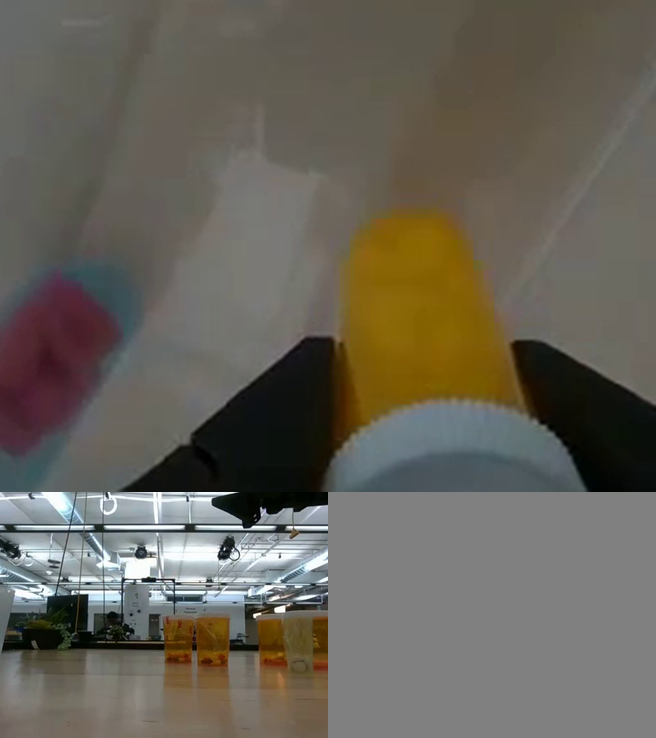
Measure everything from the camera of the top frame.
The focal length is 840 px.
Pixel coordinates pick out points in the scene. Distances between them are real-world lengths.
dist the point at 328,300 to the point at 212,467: 9.4 cm
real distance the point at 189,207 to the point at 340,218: 2.9 cm
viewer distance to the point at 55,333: 15.1 cm
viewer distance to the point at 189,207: 15.8 cm
